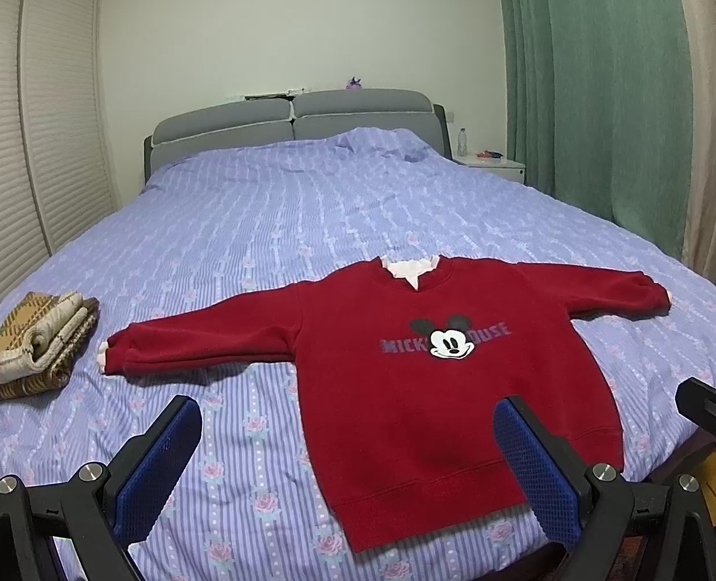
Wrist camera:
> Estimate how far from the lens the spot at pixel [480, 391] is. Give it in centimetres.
Estimated at 32.1 cm.
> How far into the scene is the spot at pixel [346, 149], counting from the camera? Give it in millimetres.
The depth is 1508 mm.
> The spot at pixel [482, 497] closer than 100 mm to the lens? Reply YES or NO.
NO
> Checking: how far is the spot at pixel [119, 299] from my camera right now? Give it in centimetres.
I'd estimate 49.6 cm.
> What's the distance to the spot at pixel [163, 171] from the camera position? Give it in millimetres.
Depth: 1578 mm.
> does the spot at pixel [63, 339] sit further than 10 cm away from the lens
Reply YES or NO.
YES
